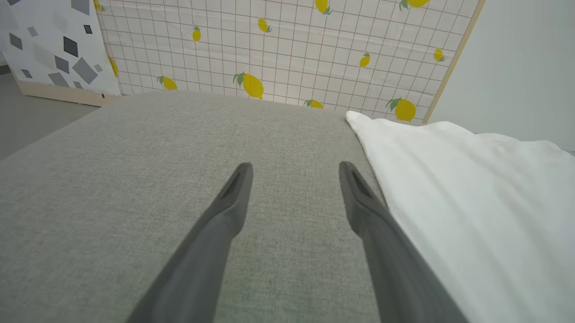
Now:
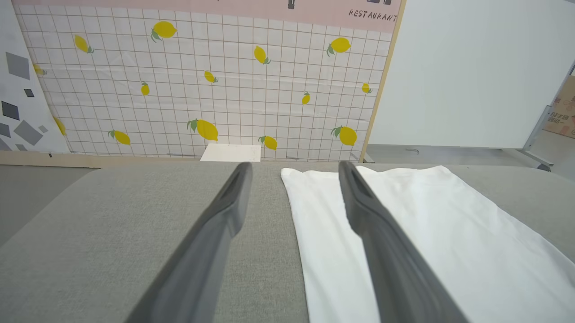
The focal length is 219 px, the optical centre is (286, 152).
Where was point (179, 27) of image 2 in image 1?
out of view
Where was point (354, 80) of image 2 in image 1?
[426, 43]
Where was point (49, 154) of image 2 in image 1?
[102, 95]
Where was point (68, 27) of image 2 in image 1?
out of view
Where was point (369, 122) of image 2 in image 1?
[433, 97]
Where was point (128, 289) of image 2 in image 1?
[163, 195]
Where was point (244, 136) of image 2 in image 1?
[289, 97]
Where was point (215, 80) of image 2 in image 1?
[269, 29]
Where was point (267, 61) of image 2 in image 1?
[328, 11]
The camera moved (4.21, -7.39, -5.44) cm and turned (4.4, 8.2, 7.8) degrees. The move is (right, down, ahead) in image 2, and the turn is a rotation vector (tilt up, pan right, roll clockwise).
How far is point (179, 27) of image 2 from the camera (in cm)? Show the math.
In image 1: out of view, so can't triangulate
Estimated depth ≈ 69.8 cm
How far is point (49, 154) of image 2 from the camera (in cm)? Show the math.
In image 1: (102, 95)
Lens distortion: too large to triangulate
Estimated depth ≈ 88.3 cm
